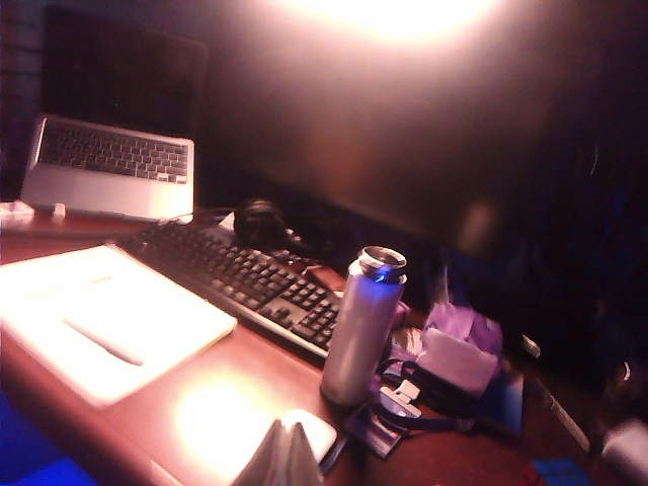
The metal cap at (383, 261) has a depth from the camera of twenty-one inches.
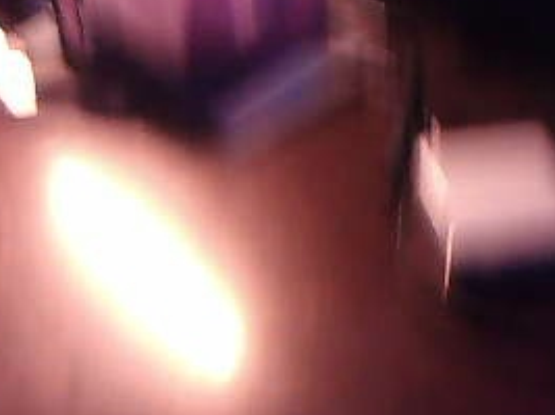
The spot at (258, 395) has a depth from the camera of seventeen inches.
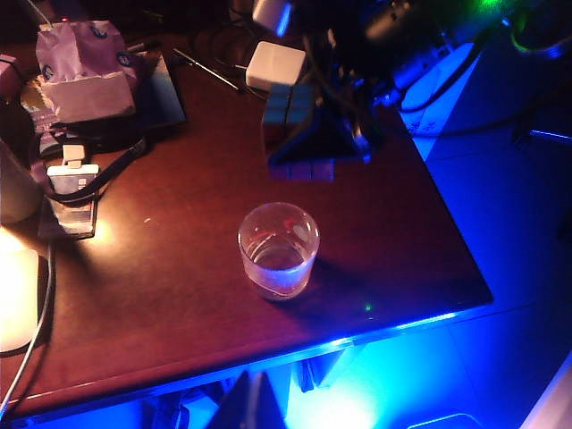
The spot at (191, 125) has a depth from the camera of twenty-three inches.
